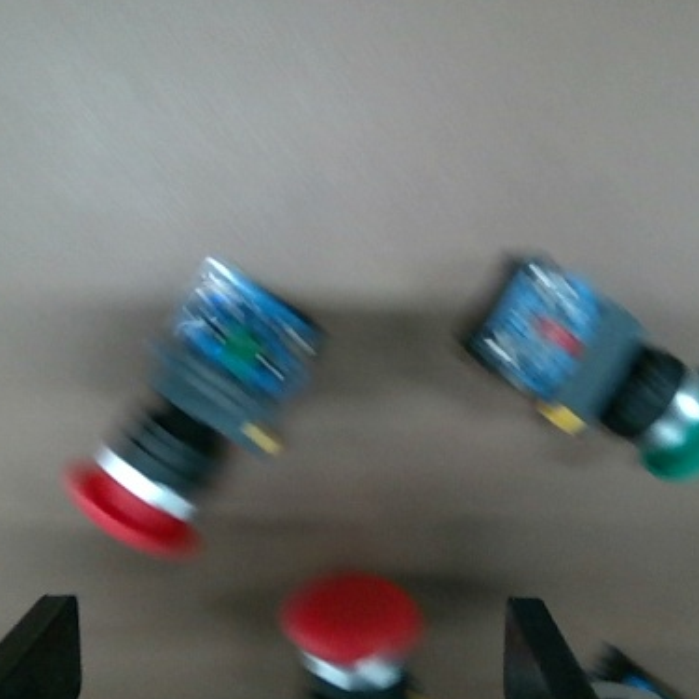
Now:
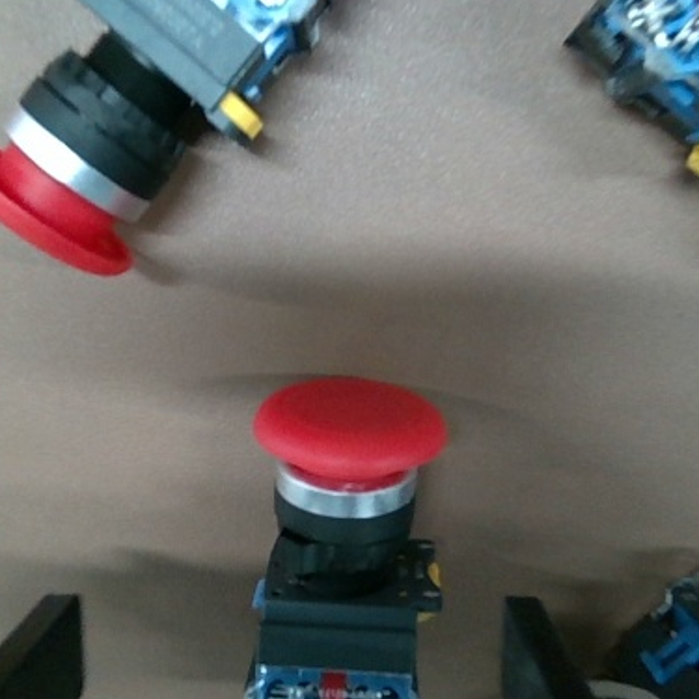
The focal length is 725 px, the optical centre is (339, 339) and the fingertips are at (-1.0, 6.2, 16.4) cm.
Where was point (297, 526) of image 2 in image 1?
[325, 692]
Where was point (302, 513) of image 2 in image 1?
[329, 684]
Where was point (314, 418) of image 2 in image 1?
[330, 614]
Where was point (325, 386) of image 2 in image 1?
[331, 589]
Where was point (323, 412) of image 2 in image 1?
[335, 608]
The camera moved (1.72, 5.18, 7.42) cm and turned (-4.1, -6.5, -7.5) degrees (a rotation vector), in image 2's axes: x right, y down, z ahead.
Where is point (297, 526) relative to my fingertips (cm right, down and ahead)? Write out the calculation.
Same point in image 1: (325, 692)
Lens distortion: small
Corrected for the turn = (325, 692) rotated by (4.1, 6.5, 7.5) degrees = (365, 631)
Parallax in y = 631 - 526 = 105 px
Pixels from centre = 631 - 339 = 292 px
Depth = (focal length × move down - pixels from centre × move ahead) / parallax = (725 × 5.18 - 292 × 7.42) / 105 = (3755.5 - 2166.64) / 105 = 1588.86 / 105 = 15.1 cm
Right of the camera = (x - centre x) × depth / focal length = (297 - 339) × 15.1 / 725 = -0.9 cm
Down from the camera = (y - centre y) × depth / focal length = (526 - 339) × 15.1 / 725 = 3.9 cm
From the fingertips = (right, down, depth) - fingertips = (-0.9, 3.9, 15.1) - (-1.0, 6.2, 16.4) = (0.1, -2.3, -1.3) cm
Between the fingers? no
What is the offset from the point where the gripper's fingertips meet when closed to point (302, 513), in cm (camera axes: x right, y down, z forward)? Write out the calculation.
Same point in image 1: (329, 684)
Lens distortion: small
Corrected for the turn = (329, 684) rotated by (4.1, 6.5, 7.5) degrees = (370, 624)
Parallax in y = 624 - 513 = 111 px
Pixels from centre = 624 - 339 = 285 px
Depth = (focal length × move down - pixels from centre × move ahead) / parallax = (725 × 5.18 - 285 × 7.42) / 111 = (3755.5 - 2114.7) / 111 = 1640.8 / 111 = 14.8 cm
Right of the camera = (x - centre x) × depth / focal length = (302 - 339) × 14.8 / 725 = -0.8 cm
Down from the camera = (y - centre y) × depth / focal length = (513 - 339) × 14.8 / 725 = 3.6 cm
From the fingertips = (right, down, depth) - fingertips = (-0.8, 3.6, 14.8) - (-1.0, 6.2, 16.4) = (0.2, -2.6, -1.6) cm
Between the fingers? no
